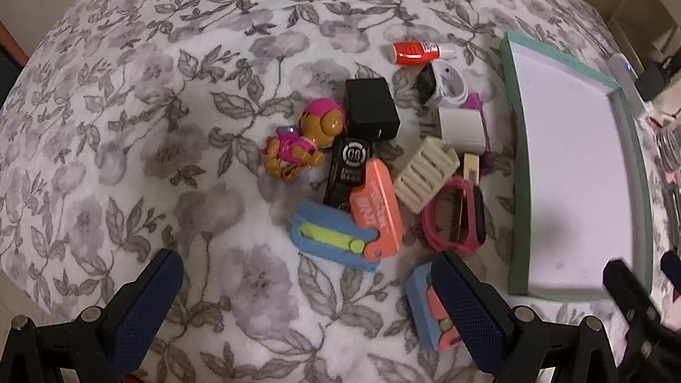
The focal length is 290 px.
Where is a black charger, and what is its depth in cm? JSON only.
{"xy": [371, 114], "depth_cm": 23.3}
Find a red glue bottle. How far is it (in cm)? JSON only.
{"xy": [417, 52], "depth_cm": 27.0}
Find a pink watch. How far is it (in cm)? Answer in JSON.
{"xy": [455, 222], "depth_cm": 21.6}
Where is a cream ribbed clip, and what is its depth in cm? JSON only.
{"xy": [425, 174], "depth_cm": 19.6}
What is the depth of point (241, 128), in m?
0.271
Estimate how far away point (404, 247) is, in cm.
21.5
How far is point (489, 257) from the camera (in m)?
0.202
